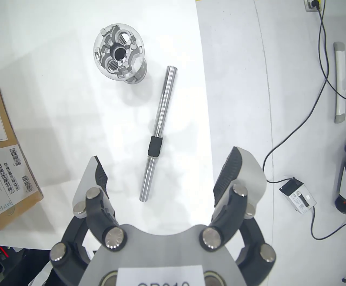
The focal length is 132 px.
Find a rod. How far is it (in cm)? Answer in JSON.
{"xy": [162, 113], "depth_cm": 20.7}
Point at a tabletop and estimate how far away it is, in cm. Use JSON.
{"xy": [68, 122], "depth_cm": 21.6}
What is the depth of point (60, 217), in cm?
26.1
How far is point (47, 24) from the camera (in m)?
0.182
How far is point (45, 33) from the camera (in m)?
0.185
